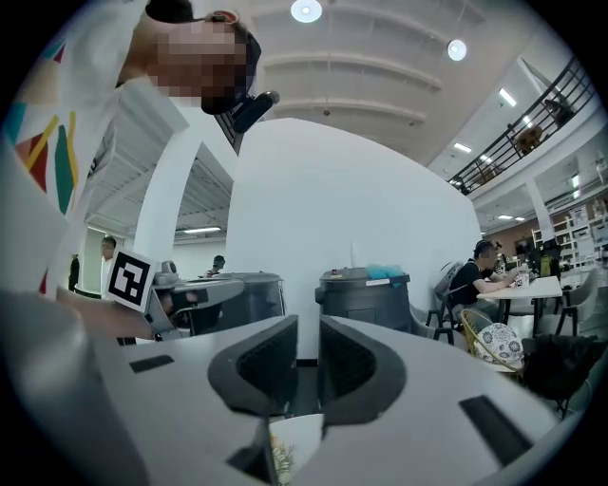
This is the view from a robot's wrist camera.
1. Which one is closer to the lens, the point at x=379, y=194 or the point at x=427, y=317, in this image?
point at x=427, y=317
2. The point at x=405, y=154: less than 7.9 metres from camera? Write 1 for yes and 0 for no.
1
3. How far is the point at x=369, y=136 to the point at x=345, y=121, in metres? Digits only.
1.04
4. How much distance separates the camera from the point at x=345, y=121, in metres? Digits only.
3.95
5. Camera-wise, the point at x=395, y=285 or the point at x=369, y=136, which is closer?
point at x=395, y=285
